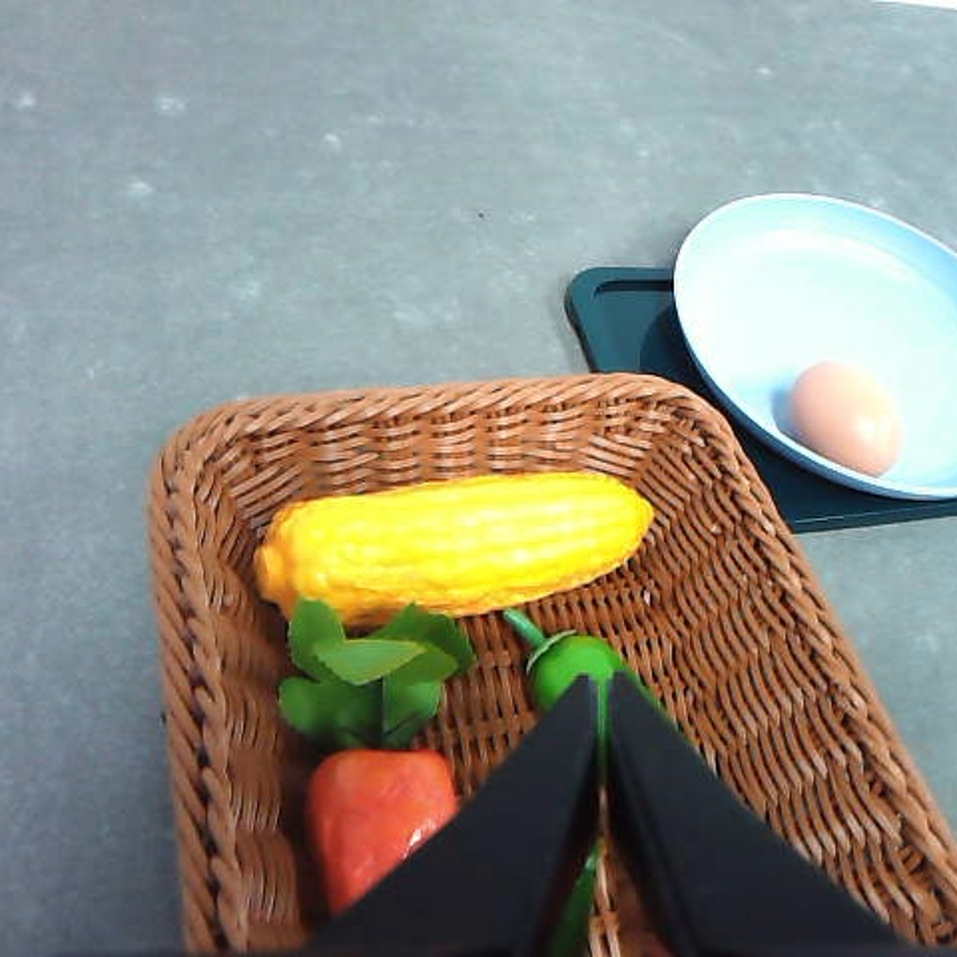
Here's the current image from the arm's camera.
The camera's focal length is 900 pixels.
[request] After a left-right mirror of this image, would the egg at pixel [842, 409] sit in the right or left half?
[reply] left
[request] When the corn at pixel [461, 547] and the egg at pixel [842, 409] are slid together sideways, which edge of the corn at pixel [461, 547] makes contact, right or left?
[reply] right
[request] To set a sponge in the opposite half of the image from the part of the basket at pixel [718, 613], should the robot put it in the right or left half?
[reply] left
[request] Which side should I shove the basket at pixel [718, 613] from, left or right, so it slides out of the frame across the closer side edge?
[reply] left
